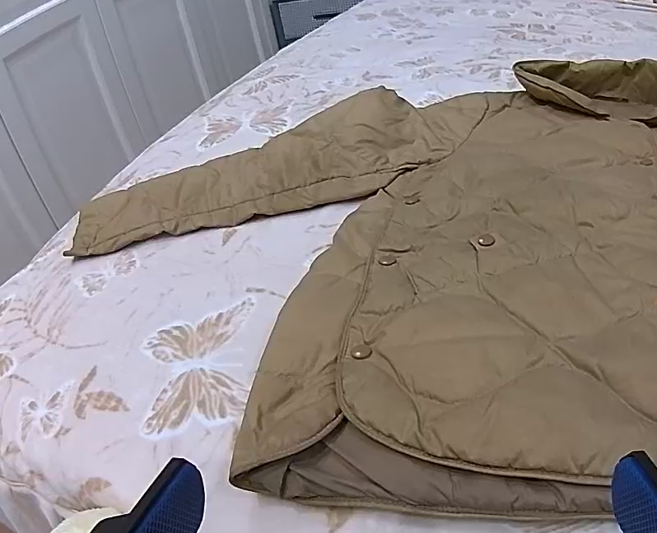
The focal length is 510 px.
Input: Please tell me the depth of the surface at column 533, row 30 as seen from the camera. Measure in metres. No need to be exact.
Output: 0.93 m
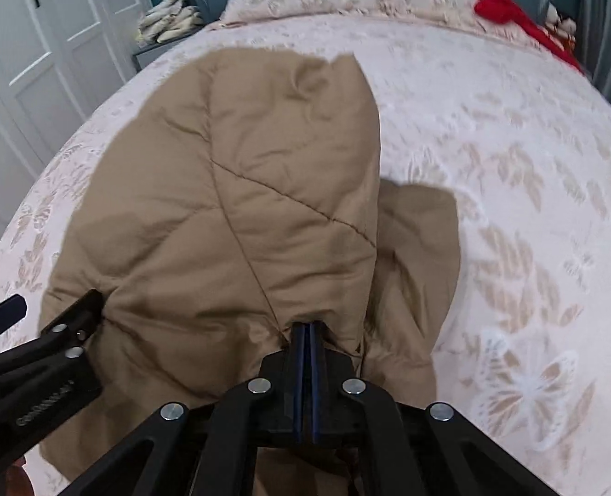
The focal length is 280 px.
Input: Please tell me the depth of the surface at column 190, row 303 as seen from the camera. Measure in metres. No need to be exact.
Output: 0.11 m
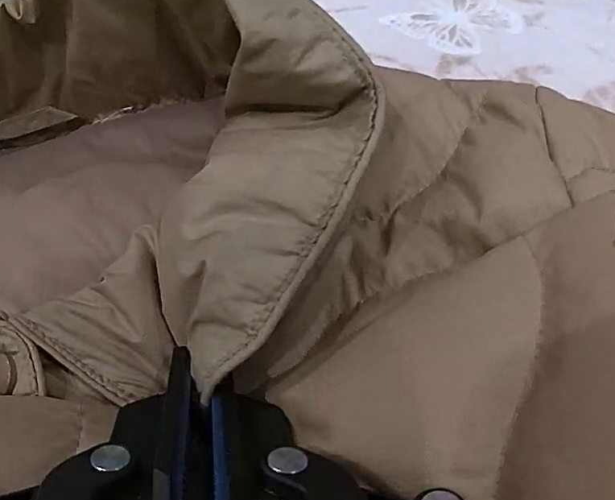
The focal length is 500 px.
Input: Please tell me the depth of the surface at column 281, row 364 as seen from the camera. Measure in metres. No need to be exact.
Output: 0.11 m
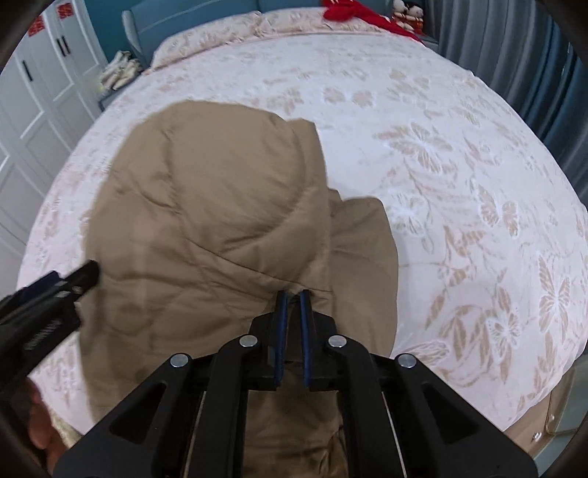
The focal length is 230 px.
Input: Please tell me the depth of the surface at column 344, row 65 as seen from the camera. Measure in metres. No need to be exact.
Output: 0.51 m
